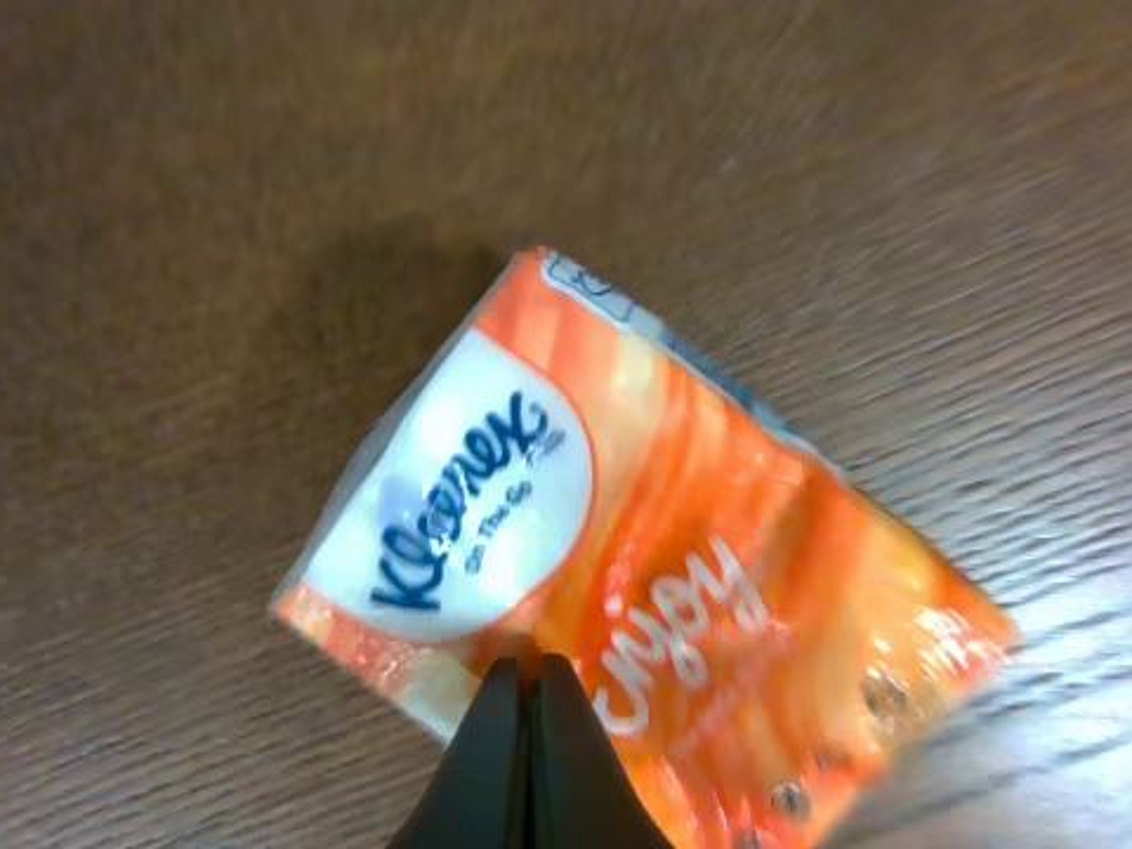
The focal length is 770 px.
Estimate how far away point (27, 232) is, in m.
0.11
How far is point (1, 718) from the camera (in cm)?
11.2
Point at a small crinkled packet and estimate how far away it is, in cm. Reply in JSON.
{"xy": [586, 510], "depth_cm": 9.5}
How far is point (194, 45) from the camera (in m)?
0.11
